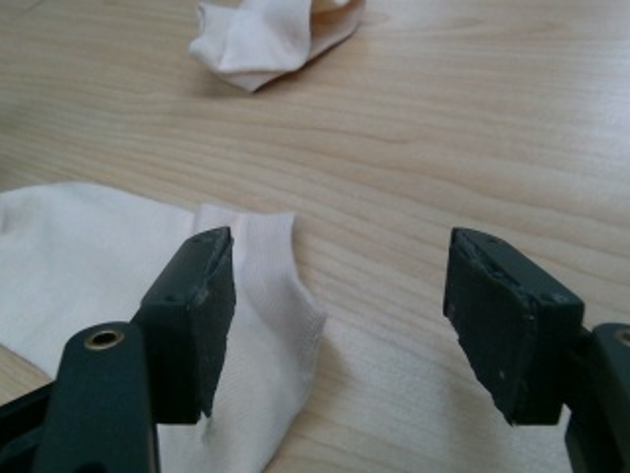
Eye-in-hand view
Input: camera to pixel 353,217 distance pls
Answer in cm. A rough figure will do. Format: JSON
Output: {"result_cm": 16}
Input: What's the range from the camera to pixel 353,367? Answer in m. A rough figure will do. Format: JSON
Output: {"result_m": 0.13}
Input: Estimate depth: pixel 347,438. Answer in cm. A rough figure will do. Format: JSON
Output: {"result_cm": 12}
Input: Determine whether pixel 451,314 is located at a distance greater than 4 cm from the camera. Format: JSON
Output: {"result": true}
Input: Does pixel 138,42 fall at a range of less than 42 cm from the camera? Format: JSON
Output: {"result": true}
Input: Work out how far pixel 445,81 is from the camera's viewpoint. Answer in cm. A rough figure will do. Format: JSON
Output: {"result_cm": 20}
